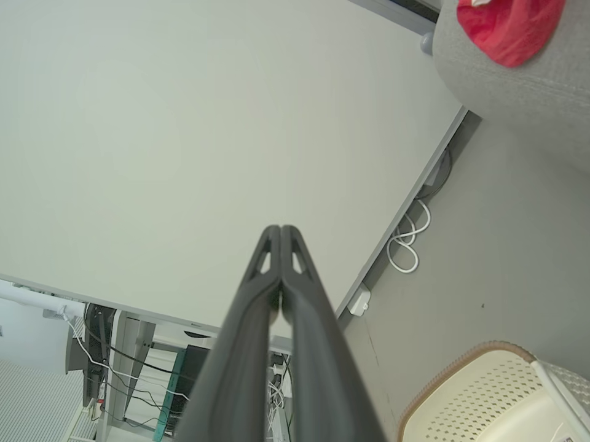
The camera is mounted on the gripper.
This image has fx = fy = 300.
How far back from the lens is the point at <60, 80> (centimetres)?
Roughly 59.7 centimetres.
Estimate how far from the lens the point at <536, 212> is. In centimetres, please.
I'd say 54.9 centimetres.
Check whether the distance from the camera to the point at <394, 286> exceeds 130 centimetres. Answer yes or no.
No.
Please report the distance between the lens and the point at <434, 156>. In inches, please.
Roughly 29.8 inches from the viewpoint.
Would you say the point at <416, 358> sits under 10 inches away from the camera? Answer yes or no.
No.
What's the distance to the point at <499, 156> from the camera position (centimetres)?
65.9 centimetres from the camera.
